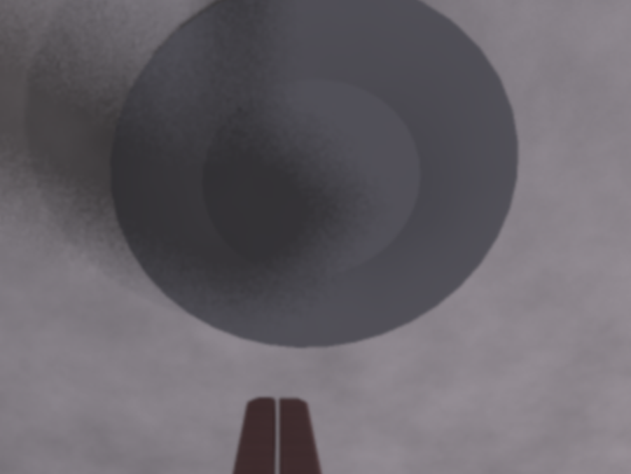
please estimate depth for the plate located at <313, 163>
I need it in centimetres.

Depth: 22.5 cm.

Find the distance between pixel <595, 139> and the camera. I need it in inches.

Estimated at 9.2 in.

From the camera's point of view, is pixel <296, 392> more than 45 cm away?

no

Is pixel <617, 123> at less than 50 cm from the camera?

yes

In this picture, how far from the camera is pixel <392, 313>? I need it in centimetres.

About 26.0 cm.

